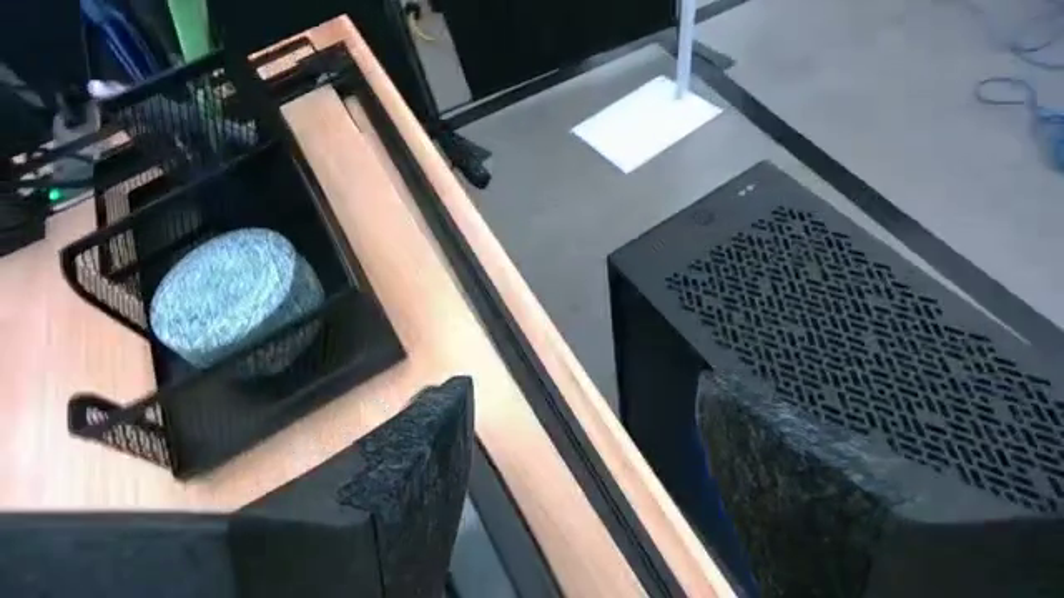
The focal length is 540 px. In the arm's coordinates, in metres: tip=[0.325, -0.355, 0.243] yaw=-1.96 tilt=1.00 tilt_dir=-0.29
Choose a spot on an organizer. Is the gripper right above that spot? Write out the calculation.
Organizer: pixel (211, 412)
Spot straight below the gripper: (621, 583)
Error right in the image ≈ -0.163 m
Error up in the image ≈ 0.046 m
Image right, in the arm's axes = (cos(yaw), sin(yaw)) = (cos(-1.96), sin(-1.96)) = (-0.379, -0.925)
Image up, in the arm's axes = (-sin(yaw), cos(yaw)) = (0.925, -0.379)
Move = error right × image right + error up × image up = -0.163 × (-0.379, -0.925) + 0.046 × (0.925, -0.379) = (0.104, 0.133) m
New position = tip + move = (0.325, -0.355) + (0.104, 0.133) = (0.429, -0.222) m
Distance to move = √(0.104² + 0.133²) = 0.169 m
Lined up (within 0.02 m)? 0.169 ≥ 0.02, so no
